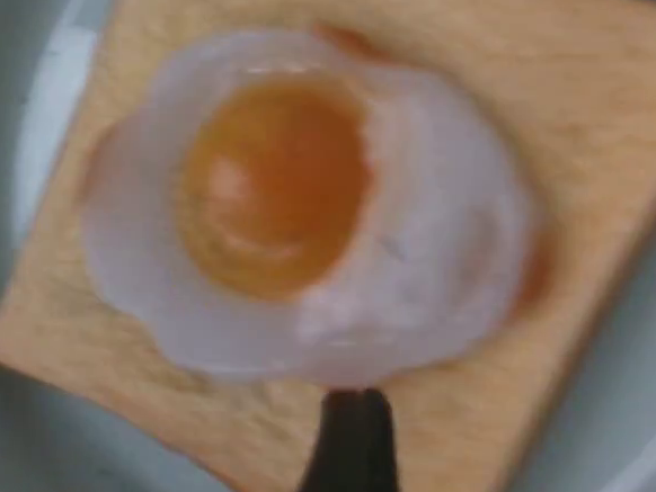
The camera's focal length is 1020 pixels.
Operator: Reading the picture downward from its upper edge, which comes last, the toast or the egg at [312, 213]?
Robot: the egg
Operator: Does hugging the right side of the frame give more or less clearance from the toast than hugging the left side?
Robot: less
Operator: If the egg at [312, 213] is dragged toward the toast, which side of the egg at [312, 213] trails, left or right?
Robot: left
